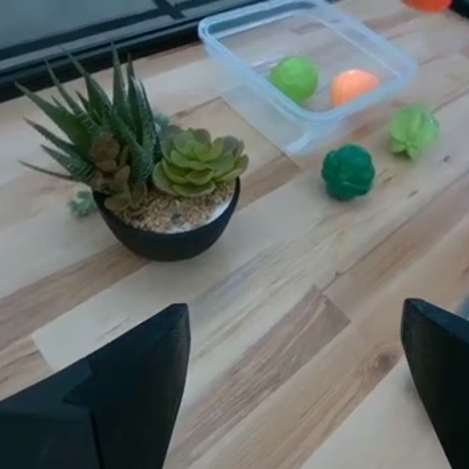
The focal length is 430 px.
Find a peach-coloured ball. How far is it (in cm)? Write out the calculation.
Pixel: (354, 82)
Endpoints: (331, 93), (372, 74)
Size in pixels = √((372 − 331)² + (93 − 74)²) = 45 px
Actual size ≈ 4.6 cm
Depth = focal length × actual size ÷ size in pixels = 430 × 4.6 ÷ 45 = 44.0 cm
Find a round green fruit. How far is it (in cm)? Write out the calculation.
Pixel: (293, 79)
Endpoints: (279, 62), (315, 91)
Size in pixels = √((315 − 279)² + (91 − 62)²) = 46 px
Actual size ≈ 4.6 cm
Depth = focal length × actual size ÷ size in pixels = 430 × 4.6 ÷ 46 = 43.0 cm
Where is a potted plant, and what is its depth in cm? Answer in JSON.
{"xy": [159, 171], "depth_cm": 28.7}
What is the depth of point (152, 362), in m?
0.079
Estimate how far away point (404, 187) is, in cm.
42.4
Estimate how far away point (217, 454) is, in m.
0.262
